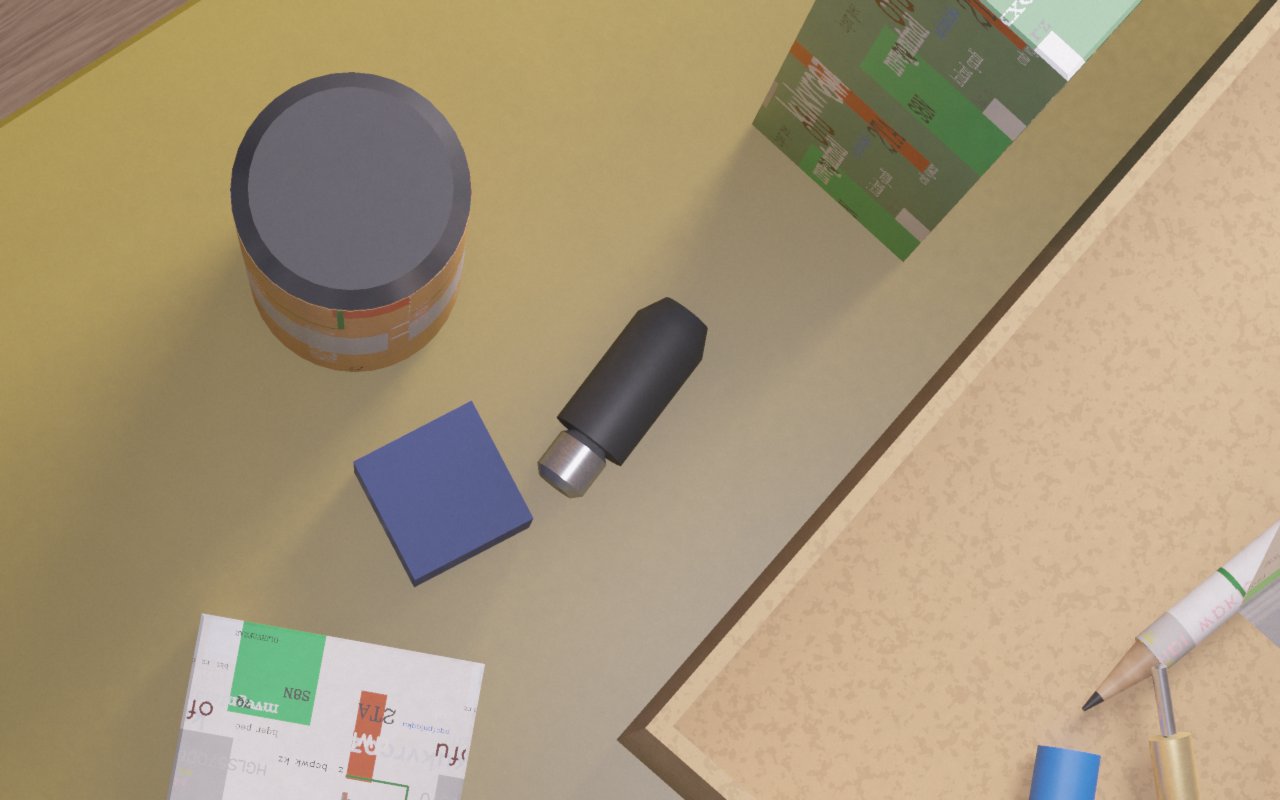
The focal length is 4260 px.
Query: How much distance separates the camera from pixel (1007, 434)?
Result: About 106.9 centimetres.
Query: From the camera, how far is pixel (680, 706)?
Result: The camera is 94.0 centimetres from pixel (680, 706).
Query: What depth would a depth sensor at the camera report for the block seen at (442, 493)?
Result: It's about 103.0 centimetres away.
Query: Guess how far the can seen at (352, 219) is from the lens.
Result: It's about 93.3 centimetres away.
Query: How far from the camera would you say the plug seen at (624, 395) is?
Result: I'd estimate 104.7 centimetres.
